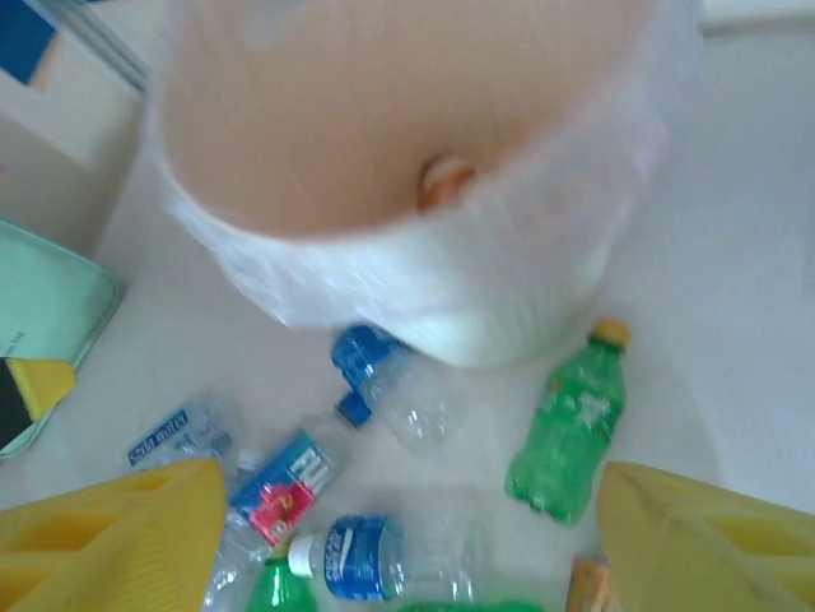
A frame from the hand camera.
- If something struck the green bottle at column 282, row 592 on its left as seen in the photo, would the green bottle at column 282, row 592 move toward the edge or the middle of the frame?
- The middle
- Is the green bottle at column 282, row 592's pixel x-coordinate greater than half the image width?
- No
